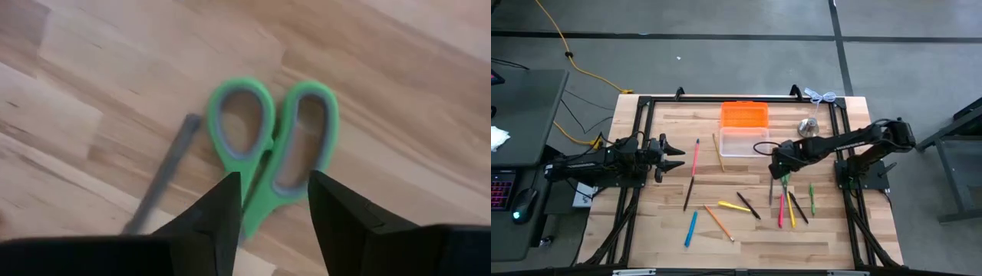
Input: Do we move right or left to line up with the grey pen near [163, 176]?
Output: left
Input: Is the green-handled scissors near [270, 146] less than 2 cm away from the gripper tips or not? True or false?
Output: false
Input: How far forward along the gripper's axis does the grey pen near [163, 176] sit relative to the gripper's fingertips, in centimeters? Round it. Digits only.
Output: 4
